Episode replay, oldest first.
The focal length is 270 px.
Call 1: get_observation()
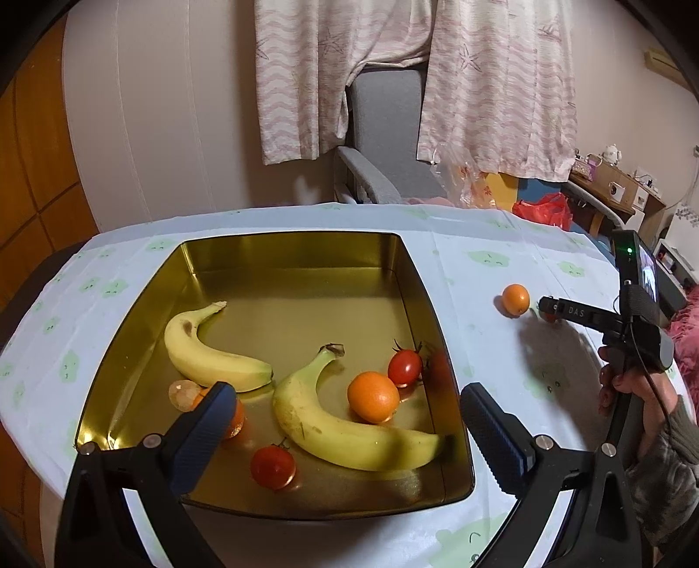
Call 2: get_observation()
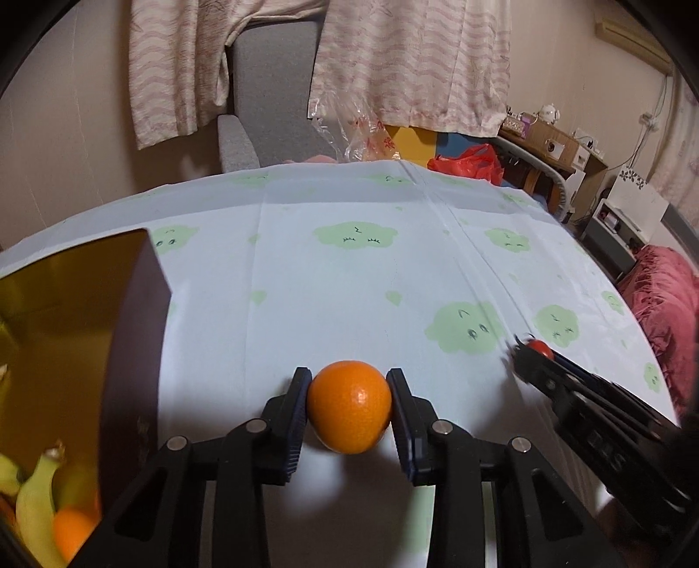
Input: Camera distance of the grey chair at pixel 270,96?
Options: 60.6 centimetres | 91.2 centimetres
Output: 60.6 centimetres
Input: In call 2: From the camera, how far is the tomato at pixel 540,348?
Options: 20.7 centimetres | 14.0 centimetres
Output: 14.0 centimetres
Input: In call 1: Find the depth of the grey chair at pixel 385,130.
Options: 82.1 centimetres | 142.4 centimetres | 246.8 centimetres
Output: 82.1 centimetres
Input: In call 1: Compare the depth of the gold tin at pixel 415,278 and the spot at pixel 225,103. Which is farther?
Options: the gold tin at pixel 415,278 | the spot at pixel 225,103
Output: the spot at pixel 225,103
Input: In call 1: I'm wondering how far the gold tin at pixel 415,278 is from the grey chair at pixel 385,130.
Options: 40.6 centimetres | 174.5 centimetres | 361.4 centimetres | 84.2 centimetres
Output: 84.2 centimetres
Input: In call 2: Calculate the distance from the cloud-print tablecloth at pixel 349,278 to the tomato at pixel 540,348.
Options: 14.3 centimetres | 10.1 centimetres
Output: 14.3 centimetres
